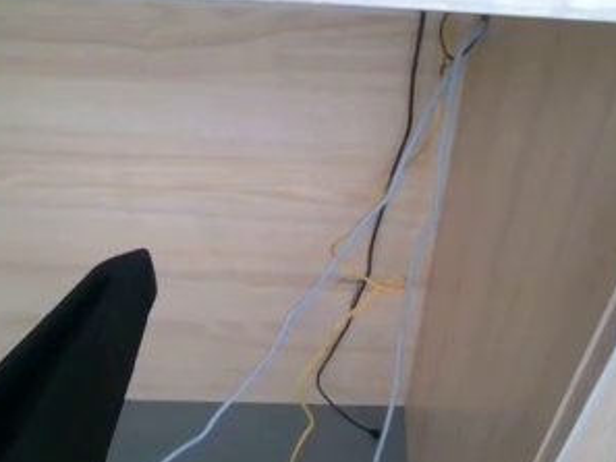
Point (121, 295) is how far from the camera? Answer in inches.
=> 4.7 inches
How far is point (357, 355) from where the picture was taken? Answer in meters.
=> 1.090 meters
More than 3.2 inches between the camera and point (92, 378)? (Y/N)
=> Y
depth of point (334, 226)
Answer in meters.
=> 0.928 meters
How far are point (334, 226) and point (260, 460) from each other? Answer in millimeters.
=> 434 millimeters
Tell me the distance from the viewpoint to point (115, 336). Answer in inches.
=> 4.6 inches
